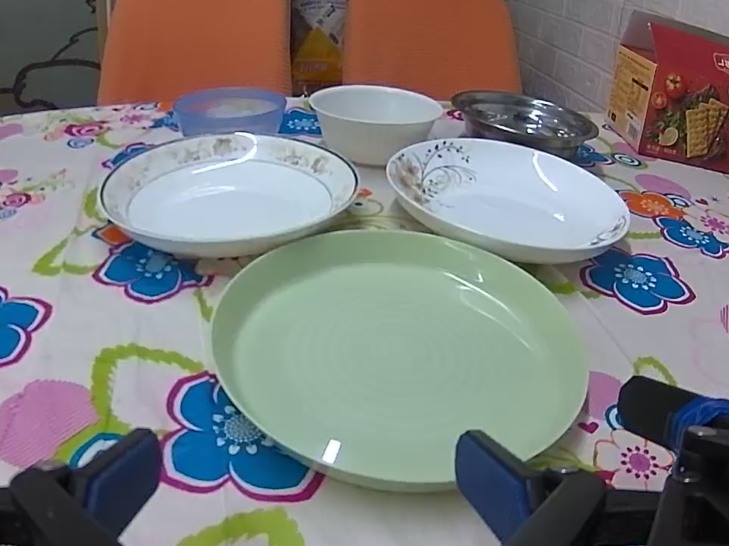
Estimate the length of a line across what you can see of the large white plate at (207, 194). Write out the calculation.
Actual size ≈ 17.3 cm
Opposite edges: (101, 203), (357, 186)
Size in the image = √((357 − 101)² + (203 − 186)²) = 257 px
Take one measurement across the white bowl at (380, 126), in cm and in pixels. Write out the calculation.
Actual size ≈ 9.2 cm
Opposite edges: (319, 121), (430, 130)
Size in the image = √((430 − 319)² + (130 − 121)²) = 111 px
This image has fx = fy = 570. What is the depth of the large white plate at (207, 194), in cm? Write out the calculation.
Depth = focal length × actual size / size in the image = 570 × 17.3 / 257 = 38.4 cm
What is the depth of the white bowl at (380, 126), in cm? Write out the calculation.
Depth = focal length × actual size / size in the image = 570 × 9.2 / 111 = 47.2 cm
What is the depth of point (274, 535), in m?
0.196
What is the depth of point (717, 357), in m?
0.284
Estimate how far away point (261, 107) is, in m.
0.515
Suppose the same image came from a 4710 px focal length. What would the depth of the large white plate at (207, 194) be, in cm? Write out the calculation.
Depth = focal length × actual size / size in the image = 4710 × 17.3 / 257 = 317.1 cm
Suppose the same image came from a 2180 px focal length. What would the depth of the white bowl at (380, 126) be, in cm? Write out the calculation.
Depth = focal length × actual size / size in the image = 2180 × 9.2 / 111 = 180.7 cm
